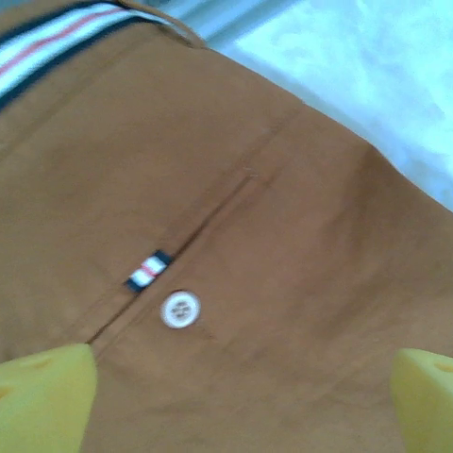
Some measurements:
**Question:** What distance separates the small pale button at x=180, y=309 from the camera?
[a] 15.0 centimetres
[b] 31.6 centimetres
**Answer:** a

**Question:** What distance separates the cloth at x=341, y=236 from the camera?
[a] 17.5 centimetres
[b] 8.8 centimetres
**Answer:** a

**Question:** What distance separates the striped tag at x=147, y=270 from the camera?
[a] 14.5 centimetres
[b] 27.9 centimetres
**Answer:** a

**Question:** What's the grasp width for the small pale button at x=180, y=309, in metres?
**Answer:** 0.016 metres

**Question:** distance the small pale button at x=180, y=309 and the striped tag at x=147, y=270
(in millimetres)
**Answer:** 21 millimetres

